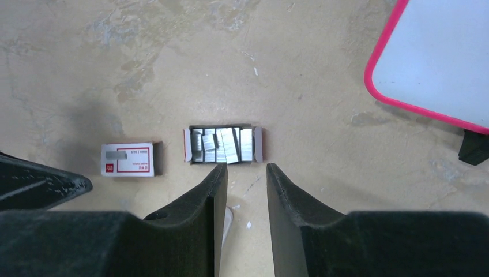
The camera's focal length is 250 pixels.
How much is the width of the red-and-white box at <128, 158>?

36 millimetres.

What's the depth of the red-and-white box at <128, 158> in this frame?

273 millimetres.

